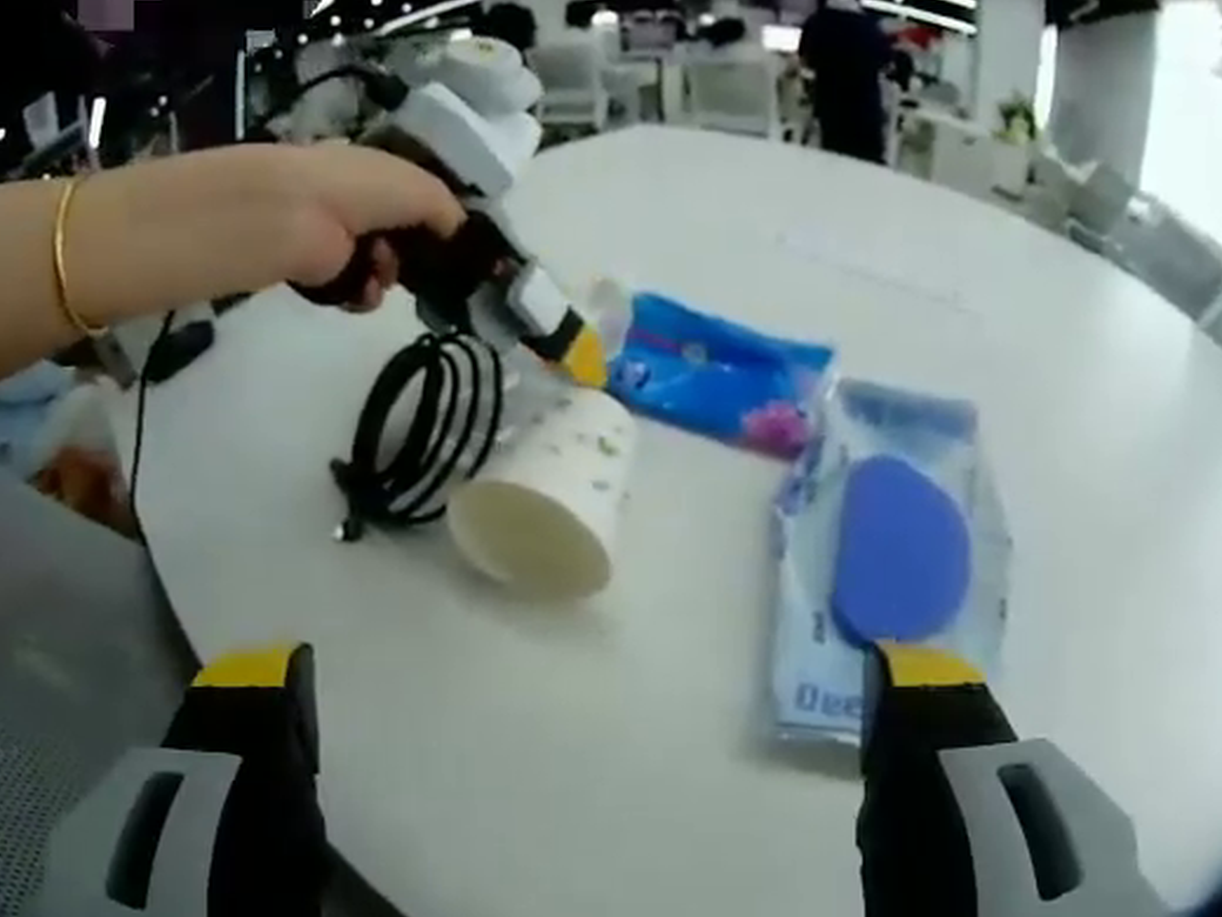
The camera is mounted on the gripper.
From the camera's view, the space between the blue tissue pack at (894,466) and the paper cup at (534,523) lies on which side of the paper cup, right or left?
right

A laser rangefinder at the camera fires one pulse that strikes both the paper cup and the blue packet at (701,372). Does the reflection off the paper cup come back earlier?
yes

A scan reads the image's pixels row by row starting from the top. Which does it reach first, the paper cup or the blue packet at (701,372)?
the blue packet

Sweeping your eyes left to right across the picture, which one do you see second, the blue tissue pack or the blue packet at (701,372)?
the blue tissue pack

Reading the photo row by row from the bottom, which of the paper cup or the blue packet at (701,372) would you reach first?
the paper cup

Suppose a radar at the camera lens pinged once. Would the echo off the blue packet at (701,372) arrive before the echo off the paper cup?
no

